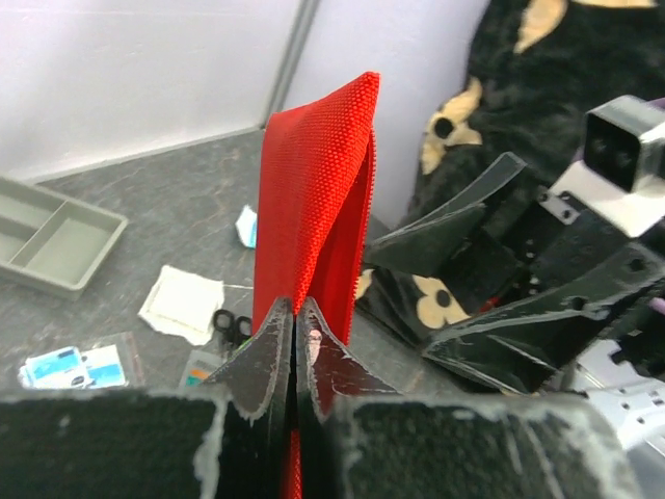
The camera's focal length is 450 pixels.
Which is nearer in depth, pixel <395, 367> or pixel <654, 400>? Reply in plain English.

Pixel <654, 400> is the nearer one.

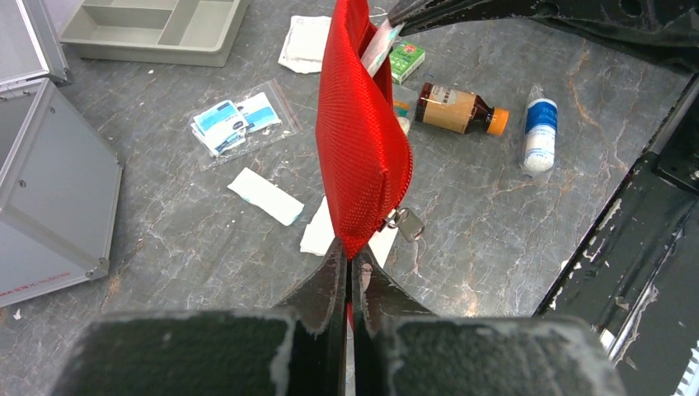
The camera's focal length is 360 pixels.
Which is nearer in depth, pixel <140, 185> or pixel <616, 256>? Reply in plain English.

Pixel <616, 256> is the nearer one.

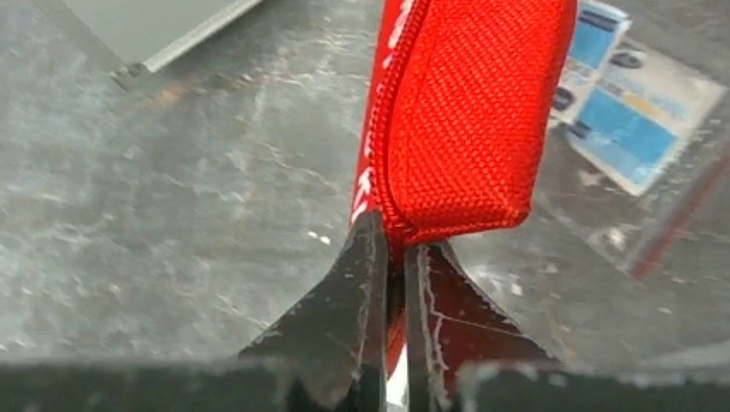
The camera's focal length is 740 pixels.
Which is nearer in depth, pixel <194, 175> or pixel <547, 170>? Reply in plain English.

Pixel <547, 170> is the nearer one.

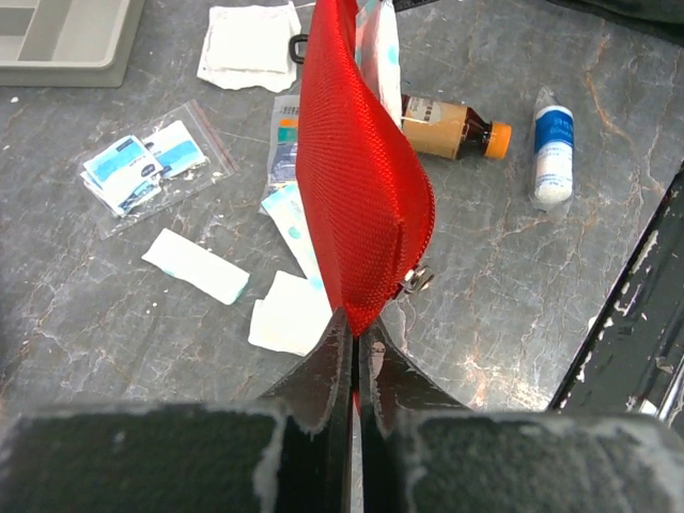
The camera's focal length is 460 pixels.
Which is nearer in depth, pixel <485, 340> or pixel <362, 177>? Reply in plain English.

Pixel <362, 177> is the nearer one.

